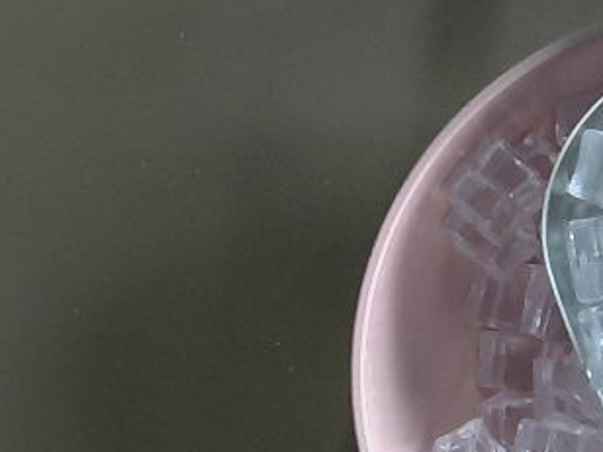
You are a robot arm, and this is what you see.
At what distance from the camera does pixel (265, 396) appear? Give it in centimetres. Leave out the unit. 34
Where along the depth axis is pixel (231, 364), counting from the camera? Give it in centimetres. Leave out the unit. 34
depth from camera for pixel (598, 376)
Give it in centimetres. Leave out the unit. 25
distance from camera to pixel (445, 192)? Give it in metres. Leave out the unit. 0.27
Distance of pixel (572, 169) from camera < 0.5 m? yep
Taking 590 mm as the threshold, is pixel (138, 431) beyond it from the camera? nope
